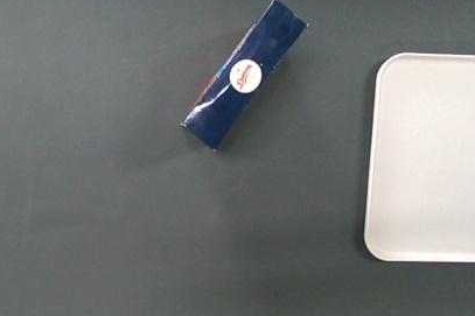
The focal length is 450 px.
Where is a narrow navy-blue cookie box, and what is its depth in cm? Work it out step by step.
Position in the image: (245, 89)
Endpoints: (197, 135), (290, 11)
Span in pixels = √((290 - 197)² + (135 - 11)²) = 155 px
Real span ≈ 14.9 cm
Depth = focal length × real span / span in pixels = 450 × 14.9 / 155 = 43.3 cm
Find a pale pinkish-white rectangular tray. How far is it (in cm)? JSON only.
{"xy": [459, 158], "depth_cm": 58.0}
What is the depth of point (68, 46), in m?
0.55
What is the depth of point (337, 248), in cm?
59.1
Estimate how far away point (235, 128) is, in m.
0.57
